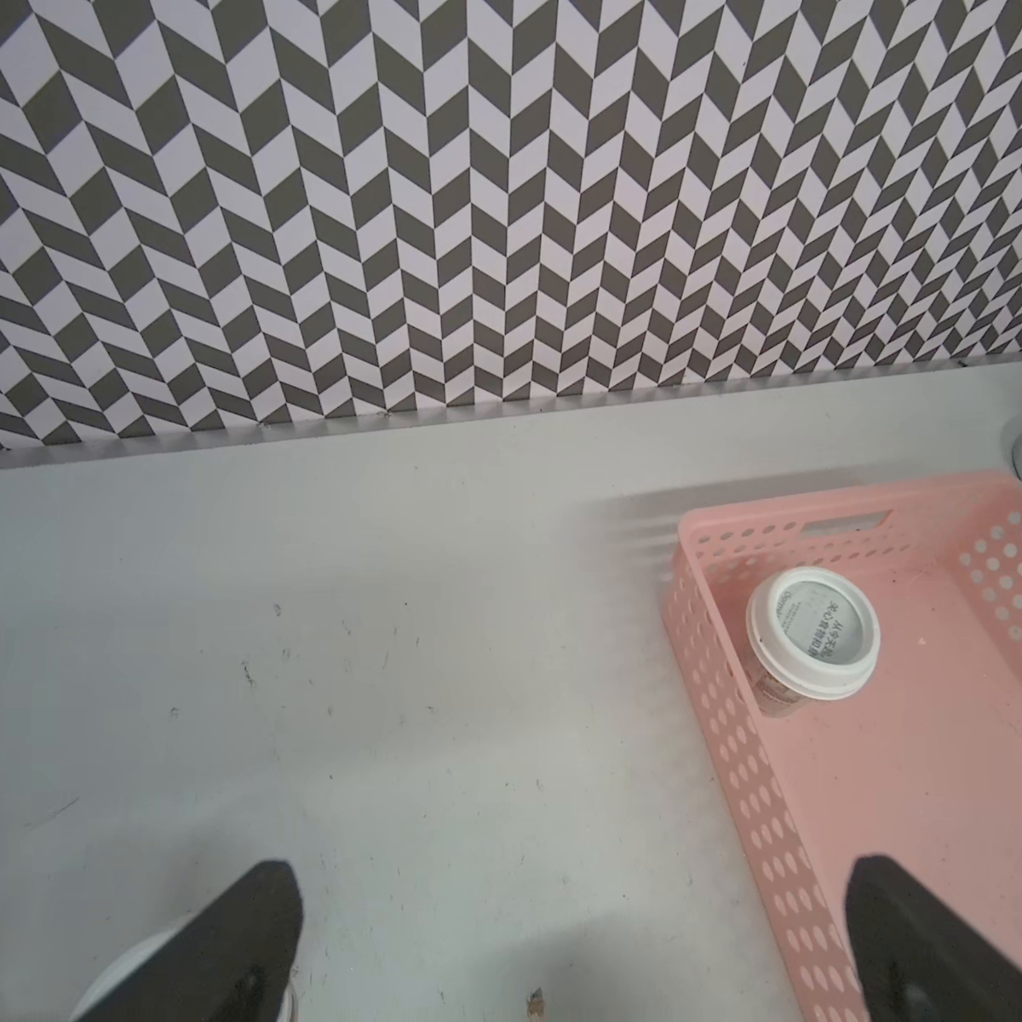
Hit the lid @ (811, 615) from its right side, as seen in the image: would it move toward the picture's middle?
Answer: yes
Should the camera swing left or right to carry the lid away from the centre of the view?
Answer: left
